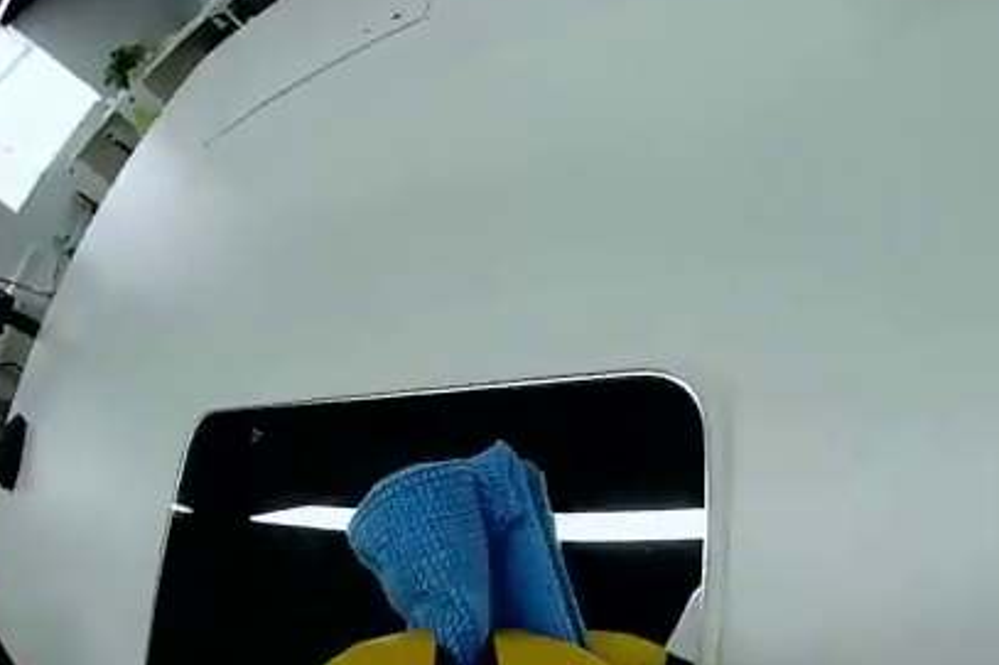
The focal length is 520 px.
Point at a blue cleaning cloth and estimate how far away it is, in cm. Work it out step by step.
Position in the image: (455, 538)
Edges: (384, 585), (555, 538)
Apparent size = √((555 − 384)² + (585 − 538)²) = 177 px
True size ≈ 3.8 cm
Depth = focal length × true size / apparent size = 520 × 3.8 / 177 = 11.2 cm
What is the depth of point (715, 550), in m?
0.110
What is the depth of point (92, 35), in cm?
308.6
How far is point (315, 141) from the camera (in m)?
0.317
